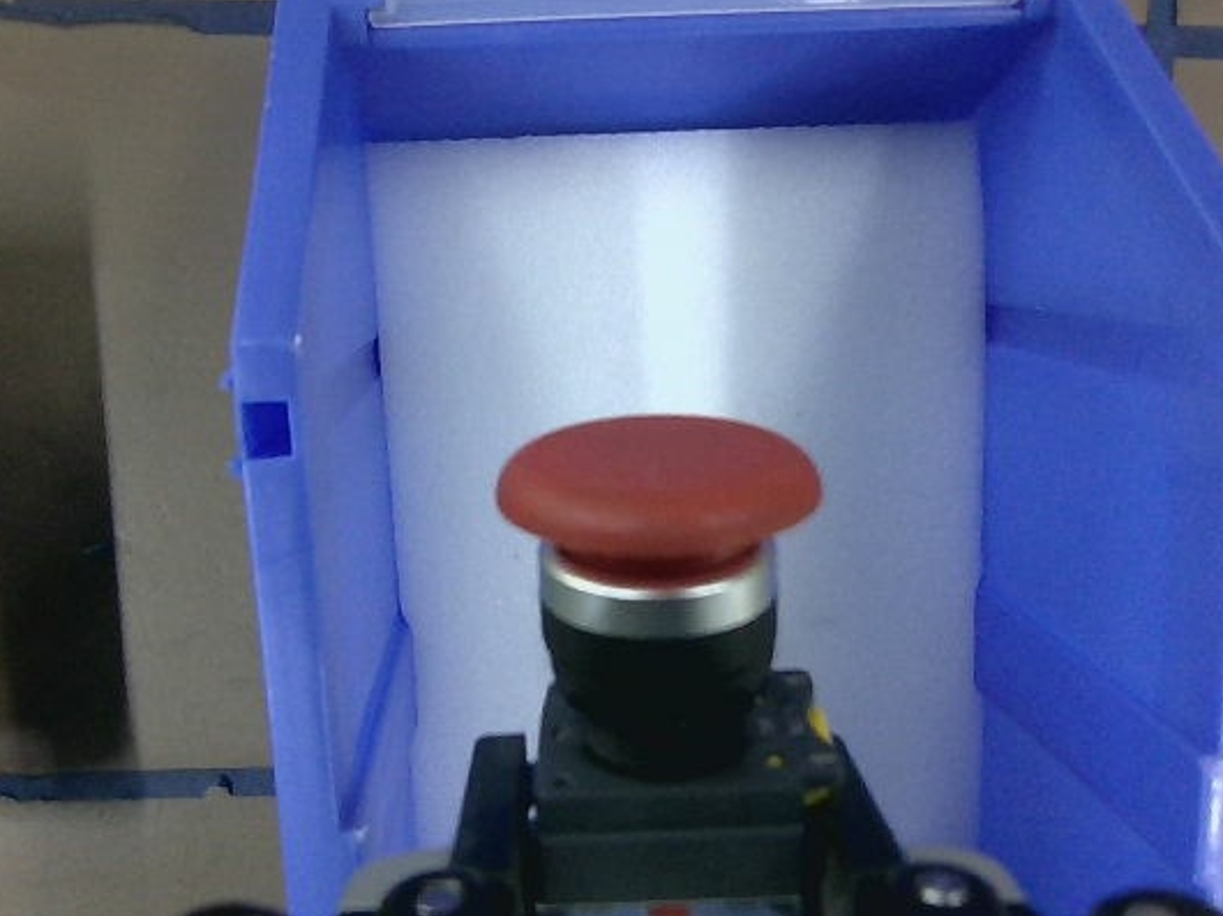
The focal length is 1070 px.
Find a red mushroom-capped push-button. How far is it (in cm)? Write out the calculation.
Location: (644, 499)
Endpoints: (499, 500), (818, 500)
Size in pixels = 818 - 499 = 319 px
Physical size ≈ 4.1 cm
Depth = focal length · physical size / size in pixels = 1070 · 4.1 / 319 = 13.8 cm
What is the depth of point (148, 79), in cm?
31.3
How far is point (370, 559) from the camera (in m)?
0.263
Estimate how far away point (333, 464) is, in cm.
22.3
